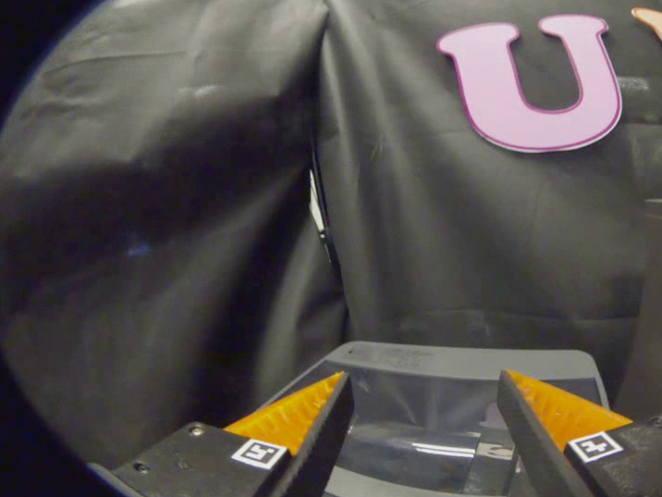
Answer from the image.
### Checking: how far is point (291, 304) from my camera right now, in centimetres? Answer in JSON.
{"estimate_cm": 47}

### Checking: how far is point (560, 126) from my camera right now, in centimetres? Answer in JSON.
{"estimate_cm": 25}

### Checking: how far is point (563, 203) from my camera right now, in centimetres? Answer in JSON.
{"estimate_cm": 28}

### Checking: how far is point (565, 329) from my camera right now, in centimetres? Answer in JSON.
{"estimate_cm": 29}

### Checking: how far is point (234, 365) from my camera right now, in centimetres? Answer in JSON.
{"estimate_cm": 41}

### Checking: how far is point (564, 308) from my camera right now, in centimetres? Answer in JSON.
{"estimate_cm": 29}

